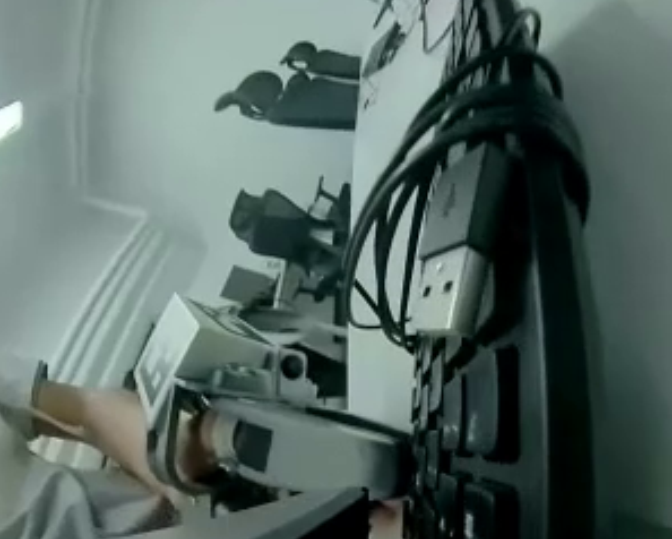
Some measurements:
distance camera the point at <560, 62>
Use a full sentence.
The point at <560, 62> appears at a camera distance of 5.6 in.
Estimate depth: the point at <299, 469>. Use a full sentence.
In this image, the depth of the point at <299, 469> is roughly 5.2 in.
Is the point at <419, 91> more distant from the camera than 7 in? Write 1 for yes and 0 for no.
1
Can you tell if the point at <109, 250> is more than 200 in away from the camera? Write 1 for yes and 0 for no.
0
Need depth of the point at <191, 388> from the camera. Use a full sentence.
The point at <191, 388> appears at a camera distance of 6.8 in.
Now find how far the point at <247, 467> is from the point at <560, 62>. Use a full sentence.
The vector from the point at <560, 62> to the point at <247, 467> has a length of 9.9 in.
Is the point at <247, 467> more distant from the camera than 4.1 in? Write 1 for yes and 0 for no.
1
